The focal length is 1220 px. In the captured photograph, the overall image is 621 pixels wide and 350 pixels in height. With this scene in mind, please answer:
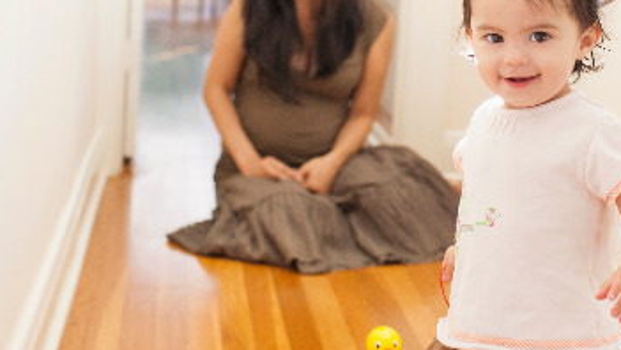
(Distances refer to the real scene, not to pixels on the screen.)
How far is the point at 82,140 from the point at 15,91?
1.36 metres

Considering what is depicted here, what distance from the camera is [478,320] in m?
1.30

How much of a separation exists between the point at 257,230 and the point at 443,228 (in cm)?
47

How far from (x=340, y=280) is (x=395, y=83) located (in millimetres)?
1348

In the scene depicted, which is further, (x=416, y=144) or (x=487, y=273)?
(x=416, y=144)

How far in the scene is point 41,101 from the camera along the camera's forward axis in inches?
85.5

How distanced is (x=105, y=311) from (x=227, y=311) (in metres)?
0.24

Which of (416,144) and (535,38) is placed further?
(416,144)

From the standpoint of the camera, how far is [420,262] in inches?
114

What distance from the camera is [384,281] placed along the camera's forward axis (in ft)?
8.92

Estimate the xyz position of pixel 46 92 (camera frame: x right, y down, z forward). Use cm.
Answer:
(-48, -15, 226)

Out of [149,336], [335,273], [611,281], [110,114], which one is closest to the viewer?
[611,281]

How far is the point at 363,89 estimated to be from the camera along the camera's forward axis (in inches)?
127

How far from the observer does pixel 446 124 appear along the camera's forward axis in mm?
3814

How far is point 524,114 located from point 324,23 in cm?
187

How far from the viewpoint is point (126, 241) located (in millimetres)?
3015

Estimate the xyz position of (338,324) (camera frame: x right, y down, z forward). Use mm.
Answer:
(56, 294, 2419)

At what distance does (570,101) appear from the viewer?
50.8 inches

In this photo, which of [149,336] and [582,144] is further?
[149,336]

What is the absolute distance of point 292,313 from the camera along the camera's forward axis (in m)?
2.48

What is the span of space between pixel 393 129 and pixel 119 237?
1.16m

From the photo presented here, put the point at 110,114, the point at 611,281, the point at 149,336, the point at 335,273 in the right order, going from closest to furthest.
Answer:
the point at 611,281 < the point at 149,336 < the point at 335,273 < the point at 110,114

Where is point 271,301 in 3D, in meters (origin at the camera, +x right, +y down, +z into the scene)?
(-0.08, 0.26, 2.56)
